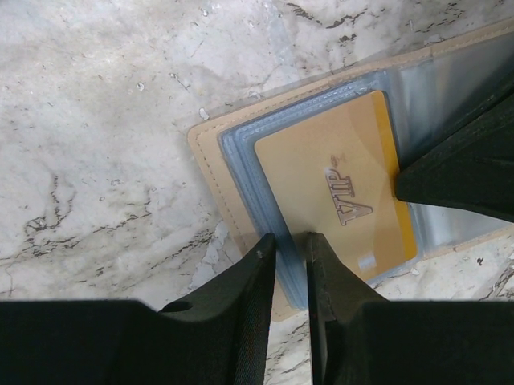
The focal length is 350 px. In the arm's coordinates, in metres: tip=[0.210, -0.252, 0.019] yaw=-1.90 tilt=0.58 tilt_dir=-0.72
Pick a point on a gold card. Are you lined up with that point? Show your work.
Gold card: pixel (327, 158)
Going straight down, the gripper lands at: (290, 237)
Offset right in the image ≈ 0.016 m
Offset up in the image ≈ 0.035 m
Image right, in the arm's axes = (cos(yaw), sin(yaw)) = (cos(-1.90), sin(-1.90)) = (-0.323, -0.946)
Image up, in the arm's axes = (-sin(yaw), cos(yaw)) = (0.946, -0.323)
Move = offset right * image right + offset up * image up = 0.016 * (-0.323, -0.946) + 0.035 * (0.946, -0.323) = (0.028, -0.026) m
Target = tip + move = (0.210, -0.252) + (0.028, -0.026) = (0.238, -0.278) m
Length of the move = sqrt(0.028^2 + (-0.026)^2) = 0.038 m
Lined up (within 0.02 m)? 0.038 >= 0.02, so no
